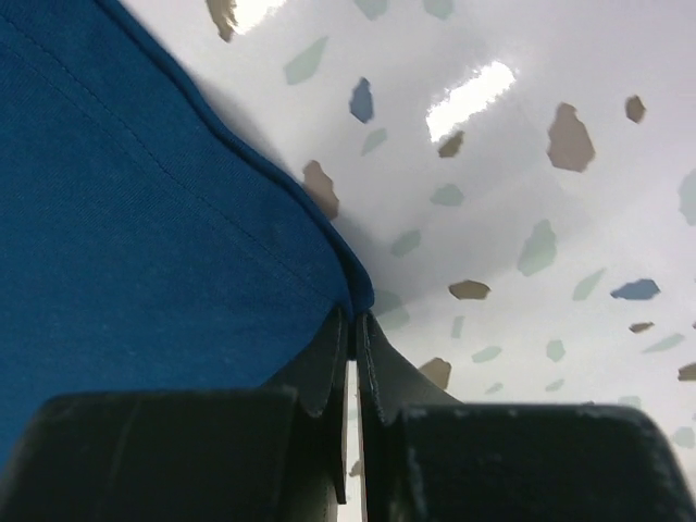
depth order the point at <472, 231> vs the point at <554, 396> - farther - the point at <554, 396>
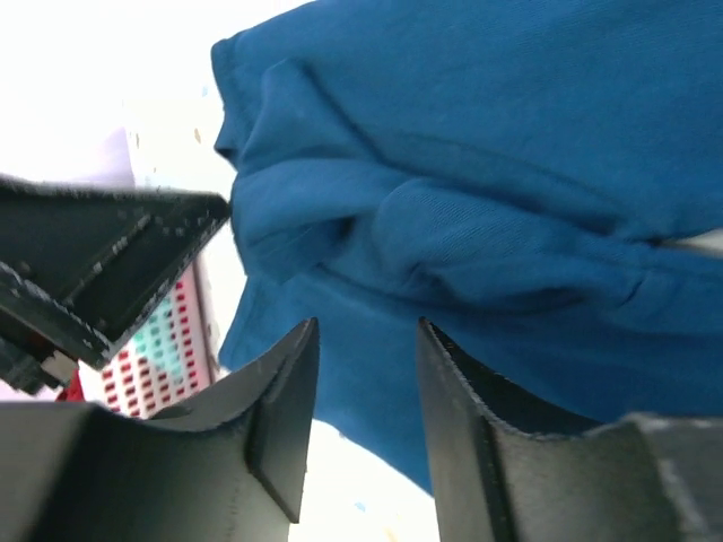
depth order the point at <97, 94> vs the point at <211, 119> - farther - the point at <97, 94>
